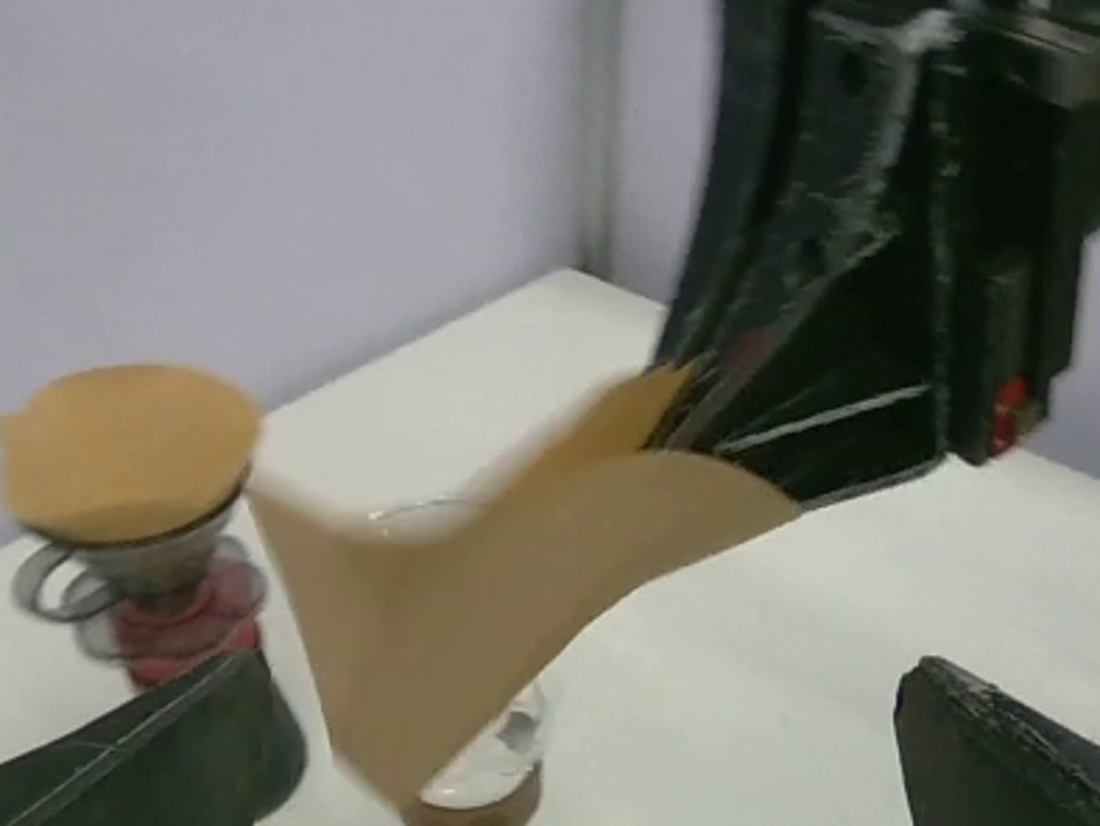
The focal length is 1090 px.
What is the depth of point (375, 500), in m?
0.826
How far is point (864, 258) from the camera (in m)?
0.200
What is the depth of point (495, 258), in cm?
106.7
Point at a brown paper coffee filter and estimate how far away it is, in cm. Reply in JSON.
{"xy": [118, 453], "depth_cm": 47.4}
